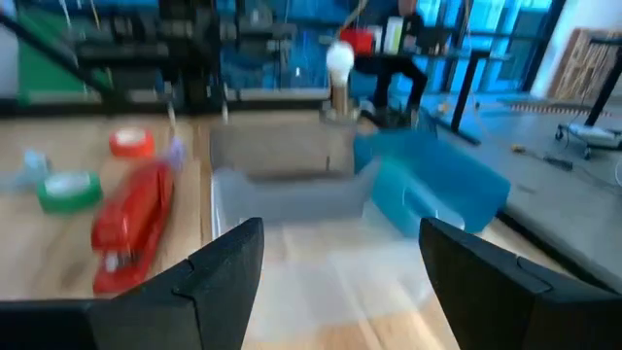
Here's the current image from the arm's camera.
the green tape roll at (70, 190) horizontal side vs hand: left
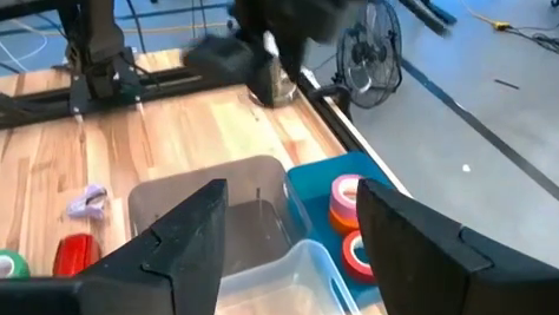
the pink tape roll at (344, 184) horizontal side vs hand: right
